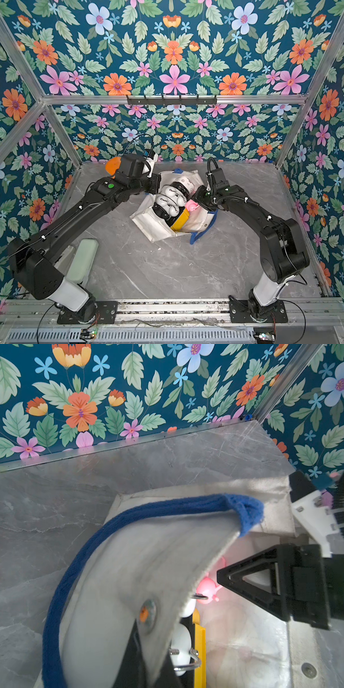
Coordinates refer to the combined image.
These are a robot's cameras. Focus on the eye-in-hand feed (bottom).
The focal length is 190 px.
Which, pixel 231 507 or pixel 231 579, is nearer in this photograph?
pixel 231 507

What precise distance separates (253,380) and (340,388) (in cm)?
21.5

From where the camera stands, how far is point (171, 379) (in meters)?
0.446

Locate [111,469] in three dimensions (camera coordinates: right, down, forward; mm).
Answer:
(-145, -103, 441)

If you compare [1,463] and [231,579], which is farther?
[1,463]

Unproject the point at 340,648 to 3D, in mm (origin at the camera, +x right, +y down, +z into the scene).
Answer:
(331, 246, 420)

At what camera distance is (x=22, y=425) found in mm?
351

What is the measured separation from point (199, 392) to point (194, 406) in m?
0.034

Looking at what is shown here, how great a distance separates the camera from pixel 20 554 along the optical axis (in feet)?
1.018

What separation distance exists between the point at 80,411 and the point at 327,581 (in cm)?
47.1

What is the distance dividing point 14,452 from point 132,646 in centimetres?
48.9

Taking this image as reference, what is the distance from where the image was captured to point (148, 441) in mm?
515

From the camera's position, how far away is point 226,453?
0.573m

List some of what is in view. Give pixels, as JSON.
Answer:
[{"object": "alarm clock", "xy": [207, 588]}, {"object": "blue fabric handle", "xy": [152, 513]}]

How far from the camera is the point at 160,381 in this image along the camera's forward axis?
0.435 m

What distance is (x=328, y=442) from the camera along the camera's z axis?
61.2cm

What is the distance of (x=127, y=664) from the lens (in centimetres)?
6.2

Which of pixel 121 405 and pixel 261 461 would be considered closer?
pixel 121 405
